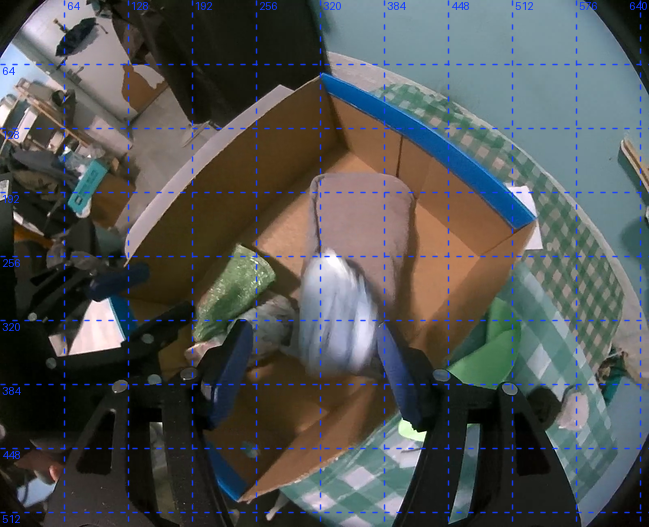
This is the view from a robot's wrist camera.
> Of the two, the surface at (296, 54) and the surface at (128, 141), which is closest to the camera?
The surface at (296, 54).
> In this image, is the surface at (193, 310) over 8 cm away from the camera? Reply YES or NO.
YES.
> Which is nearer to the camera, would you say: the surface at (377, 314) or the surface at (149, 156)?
The surface at (377, 314).
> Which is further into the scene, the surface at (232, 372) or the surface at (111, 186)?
The surface at (111, 186).
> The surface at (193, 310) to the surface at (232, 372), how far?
~8.3 cm.
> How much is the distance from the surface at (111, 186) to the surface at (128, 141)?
~68.7 cm.
